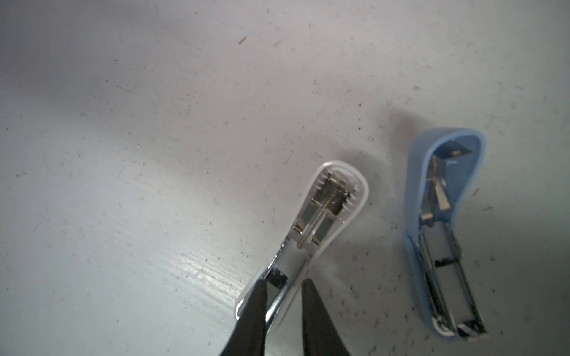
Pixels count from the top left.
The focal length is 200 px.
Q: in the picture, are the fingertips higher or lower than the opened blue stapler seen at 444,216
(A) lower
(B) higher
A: (A) lower
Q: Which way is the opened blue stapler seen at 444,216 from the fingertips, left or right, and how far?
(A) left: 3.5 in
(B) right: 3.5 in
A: (B) right: 3.5 in
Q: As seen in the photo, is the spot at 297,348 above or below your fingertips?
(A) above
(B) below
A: (B) below
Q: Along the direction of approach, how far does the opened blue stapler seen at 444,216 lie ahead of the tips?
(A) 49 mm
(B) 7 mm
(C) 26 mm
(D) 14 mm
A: (C) 26 mm
